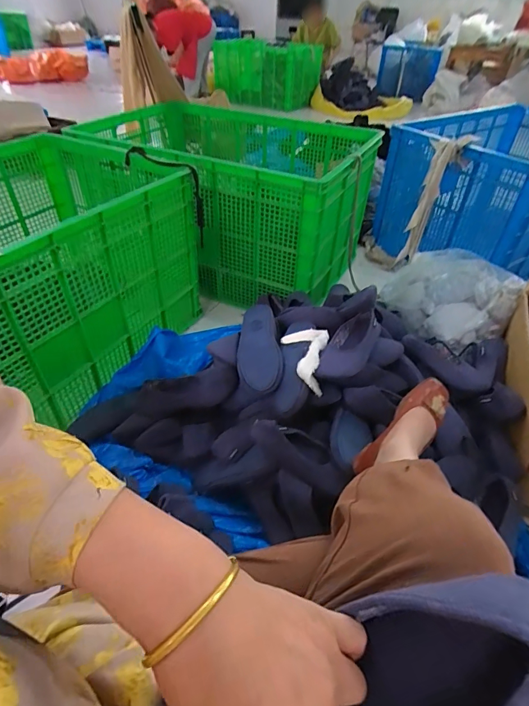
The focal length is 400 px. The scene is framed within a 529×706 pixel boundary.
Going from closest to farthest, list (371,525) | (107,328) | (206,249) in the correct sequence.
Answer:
(371,525)
(107,328)
(206,249)

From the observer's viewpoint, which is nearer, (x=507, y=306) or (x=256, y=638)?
(x=256, y=638)

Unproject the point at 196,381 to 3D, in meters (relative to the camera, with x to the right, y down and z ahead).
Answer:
(-0.170, 0.070, 0.987)

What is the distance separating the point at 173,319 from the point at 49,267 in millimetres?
528

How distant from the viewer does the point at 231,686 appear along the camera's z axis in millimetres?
183

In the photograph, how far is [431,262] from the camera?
4.848 ft

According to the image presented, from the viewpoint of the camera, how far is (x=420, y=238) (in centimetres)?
170.0

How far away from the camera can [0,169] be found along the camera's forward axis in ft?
4.36

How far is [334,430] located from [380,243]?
1.41 m

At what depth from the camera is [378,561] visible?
1.059ft

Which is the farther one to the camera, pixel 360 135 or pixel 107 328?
pixel 360 135

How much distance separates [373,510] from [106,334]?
922 millimetres

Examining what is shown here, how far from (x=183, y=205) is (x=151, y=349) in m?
0.45

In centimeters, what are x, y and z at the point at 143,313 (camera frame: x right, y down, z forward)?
(-37.0, -12.1, 121.1)

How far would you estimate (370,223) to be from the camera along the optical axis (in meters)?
2.02

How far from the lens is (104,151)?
1309 millimetres

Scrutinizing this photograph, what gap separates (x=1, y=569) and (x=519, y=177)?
5.802 feet

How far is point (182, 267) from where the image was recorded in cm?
130.5

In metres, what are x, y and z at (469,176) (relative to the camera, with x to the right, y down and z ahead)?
(0.780, -0.676, 1.518)

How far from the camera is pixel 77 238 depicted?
92.0cm

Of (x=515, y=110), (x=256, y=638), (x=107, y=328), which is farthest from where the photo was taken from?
(x=515, y=110)

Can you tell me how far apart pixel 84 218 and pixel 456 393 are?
39.83 inches

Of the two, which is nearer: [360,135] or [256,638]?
[256,638]
